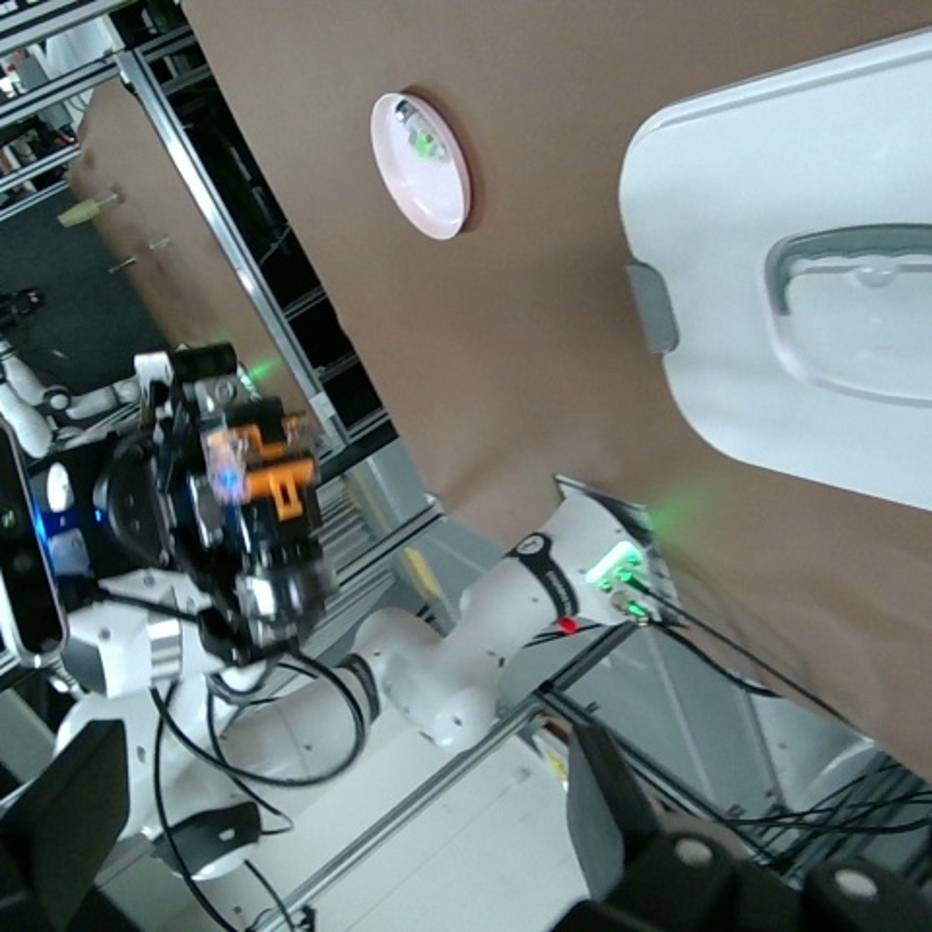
How far to the left or right of where the gripper is pointing is the held switch located at <259, 486>? I need it in cm.
3.3 to the left
What distance along the pointing axis separates the jaws from the held switch located at <259, 486>? I need it in cm. Number only.
7.3
In the tool frame, what's the up/down move from the current aim to the held switch located at <259, 486>? I need it in cm.
4.6 up
